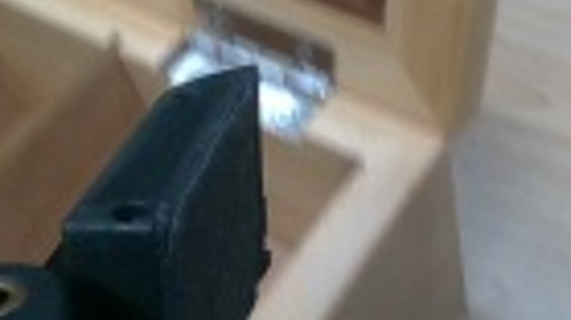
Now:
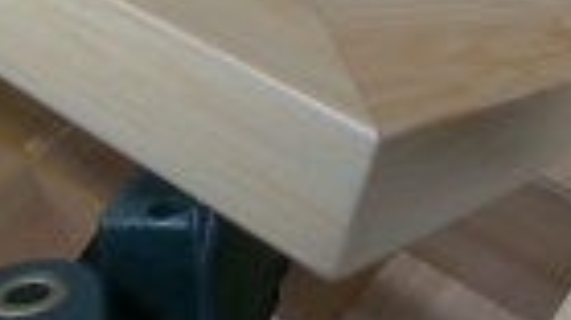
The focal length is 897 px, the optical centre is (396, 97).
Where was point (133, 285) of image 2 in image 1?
on the gripper
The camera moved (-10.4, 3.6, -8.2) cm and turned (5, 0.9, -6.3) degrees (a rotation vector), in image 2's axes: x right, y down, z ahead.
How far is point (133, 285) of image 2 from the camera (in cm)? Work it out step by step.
Match in image 1: it moves with the camera, so can't triangulate
Depth ≈ 7.2 cm
